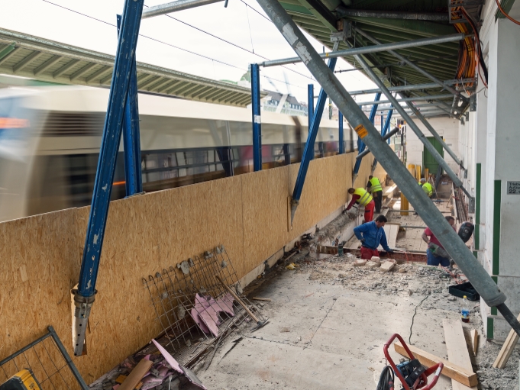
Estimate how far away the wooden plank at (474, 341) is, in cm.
546.5
